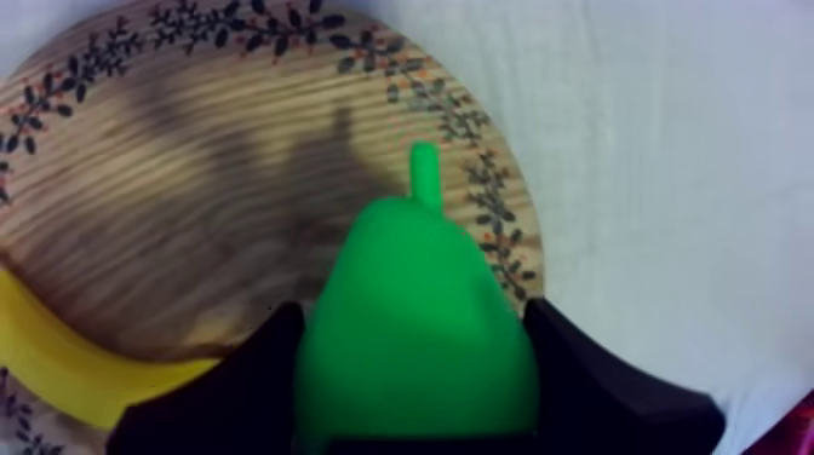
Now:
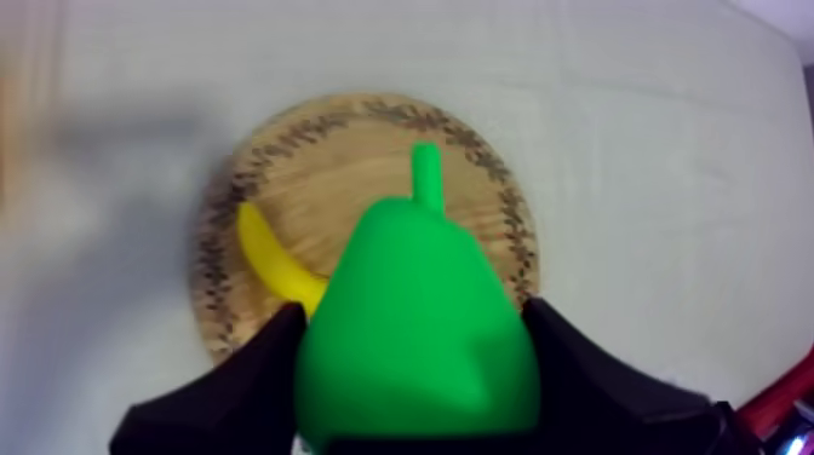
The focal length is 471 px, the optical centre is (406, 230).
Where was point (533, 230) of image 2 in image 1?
[532, 228]
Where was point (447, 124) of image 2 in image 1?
[339, 28]
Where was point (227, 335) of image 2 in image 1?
[25, 438]
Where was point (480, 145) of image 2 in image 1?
[420, 68]
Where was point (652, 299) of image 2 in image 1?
[716, 306]
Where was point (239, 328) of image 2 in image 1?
[37, 428]
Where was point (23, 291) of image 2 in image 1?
out of view
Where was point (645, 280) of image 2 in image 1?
[710, 279]
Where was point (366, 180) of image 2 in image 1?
[175, 169]
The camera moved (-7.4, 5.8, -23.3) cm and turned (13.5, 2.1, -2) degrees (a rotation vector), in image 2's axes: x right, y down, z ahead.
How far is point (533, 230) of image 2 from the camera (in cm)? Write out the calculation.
In image 1: (532, 228)
Lens distortion: small
Corrected for the turn = (532, 228) rotated by (-13.5, -2.1, 2) degrees = (515, 345)
Disparity in y = 345 - 230 = 115 px
Pixels from centre = 345 - 230 = 115 px
Depth = (focal length * move down - pixels from centre * move ahead) / disparity = (471 * 5.8 - 115 * (-23.3)) / 115 = (2731.8 - (-2679.5)) / 115 = 5411.3 / 115 = 47.1 cm
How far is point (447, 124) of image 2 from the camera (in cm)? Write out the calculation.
In image 1: (339, 28)
Lens distortion: too large to triangulate
Estimated depth ≈ 44.0 cm
